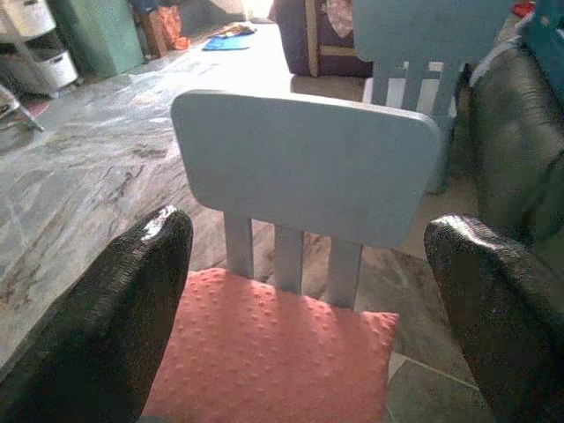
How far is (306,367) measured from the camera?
0.471m

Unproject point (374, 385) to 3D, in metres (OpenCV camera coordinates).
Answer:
(0.120, 0.235, 0.463)

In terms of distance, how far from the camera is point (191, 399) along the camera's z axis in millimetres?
460

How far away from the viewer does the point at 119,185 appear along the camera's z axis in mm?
1463

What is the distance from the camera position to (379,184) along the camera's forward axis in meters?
0.459

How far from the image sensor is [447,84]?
3.356 ft

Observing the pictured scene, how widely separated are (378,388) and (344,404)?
52 mm

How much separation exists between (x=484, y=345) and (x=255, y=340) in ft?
1.513

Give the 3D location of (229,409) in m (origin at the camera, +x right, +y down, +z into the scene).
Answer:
(-0.066, 0.255, 0.445)

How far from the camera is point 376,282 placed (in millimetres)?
1017

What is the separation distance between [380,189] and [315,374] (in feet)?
0.842

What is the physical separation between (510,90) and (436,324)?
629 mm

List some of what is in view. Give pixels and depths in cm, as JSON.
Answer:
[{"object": "pillow", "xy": [273, 353], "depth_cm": 48.6}]

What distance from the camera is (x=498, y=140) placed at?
2.804ft

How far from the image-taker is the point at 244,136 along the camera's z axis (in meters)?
0.501

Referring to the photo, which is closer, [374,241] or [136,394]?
[136,394]

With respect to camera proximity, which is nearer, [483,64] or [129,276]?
[129,276]

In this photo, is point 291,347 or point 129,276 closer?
point 129,276
